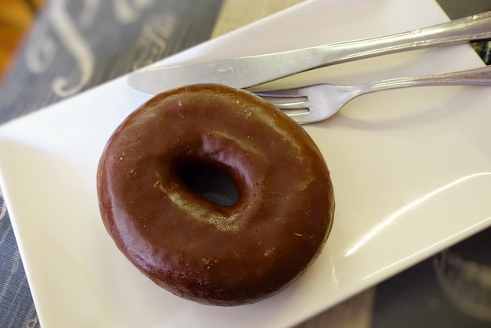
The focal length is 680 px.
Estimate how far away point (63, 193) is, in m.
0.290
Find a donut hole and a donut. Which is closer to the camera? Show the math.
Donut hole: pixel (209, 183), depth ≈ 27.8 cm
Donut: pixel (203, 213), depth ≈ 25.1 cm
Comparison: 25.1 < 27.8
Closer: donut
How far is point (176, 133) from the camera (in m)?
0.259
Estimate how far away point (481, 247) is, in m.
0.292
